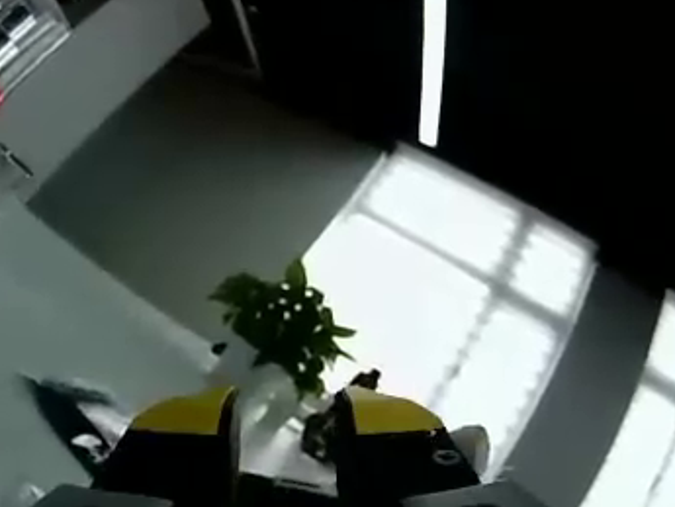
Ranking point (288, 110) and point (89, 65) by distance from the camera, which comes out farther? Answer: Point (288, 110) is the farther one.
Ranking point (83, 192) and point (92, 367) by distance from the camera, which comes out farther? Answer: Point (83, 192) is the farther one.
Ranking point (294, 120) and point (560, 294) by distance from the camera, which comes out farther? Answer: Point (294, 120) is the farther one.
